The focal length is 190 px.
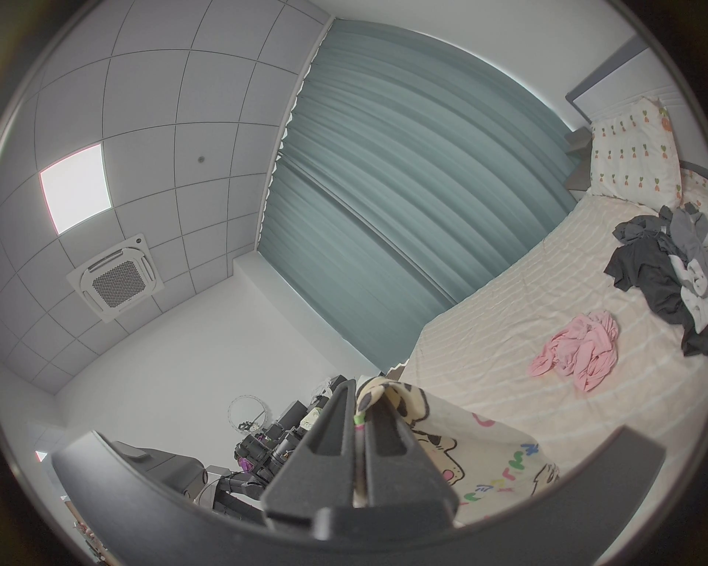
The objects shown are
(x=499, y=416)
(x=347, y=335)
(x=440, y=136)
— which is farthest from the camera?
(x=347, y=335)

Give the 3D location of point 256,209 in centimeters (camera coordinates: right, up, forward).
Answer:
(-138.4, 104.3, 242.3)

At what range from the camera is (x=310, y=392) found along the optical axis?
7.802 ft

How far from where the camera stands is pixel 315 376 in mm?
2520

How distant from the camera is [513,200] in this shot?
40.99 inches

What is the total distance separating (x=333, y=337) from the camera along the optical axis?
2731 millimetres

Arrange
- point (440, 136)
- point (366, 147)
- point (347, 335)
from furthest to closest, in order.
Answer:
1. point (347, 335)
2. point (366, 147)
3. point (440, 136)

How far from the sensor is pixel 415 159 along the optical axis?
1288 millimetres

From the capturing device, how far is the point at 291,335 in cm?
264.6

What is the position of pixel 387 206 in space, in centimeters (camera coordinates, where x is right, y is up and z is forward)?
(29.6, 66.7, 159.2)

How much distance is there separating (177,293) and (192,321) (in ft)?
1.520

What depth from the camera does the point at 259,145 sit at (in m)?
1.691

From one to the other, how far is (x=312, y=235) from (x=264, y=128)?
1345 millimetres

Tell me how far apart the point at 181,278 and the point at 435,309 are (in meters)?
3.166

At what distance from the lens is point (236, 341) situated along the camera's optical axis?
2366 millimetres

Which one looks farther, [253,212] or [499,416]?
[253,212]

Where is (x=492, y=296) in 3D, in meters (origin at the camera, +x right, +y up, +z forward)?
(0.871, -0.082, 1.033)

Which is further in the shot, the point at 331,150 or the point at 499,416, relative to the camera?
the point at 331,150

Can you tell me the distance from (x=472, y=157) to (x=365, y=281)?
1519mm

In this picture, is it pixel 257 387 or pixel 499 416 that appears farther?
pixel 257 387

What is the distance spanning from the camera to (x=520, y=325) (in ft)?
2.115

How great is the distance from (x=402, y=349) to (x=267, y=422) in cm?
194.2

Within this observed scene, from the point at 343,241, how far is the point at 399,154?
102.3 cm
